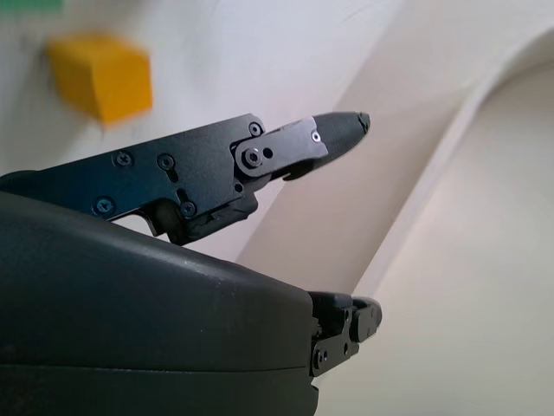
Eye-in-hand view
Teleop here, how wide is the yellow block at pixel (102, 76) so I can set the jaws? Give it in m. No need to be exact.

0.07

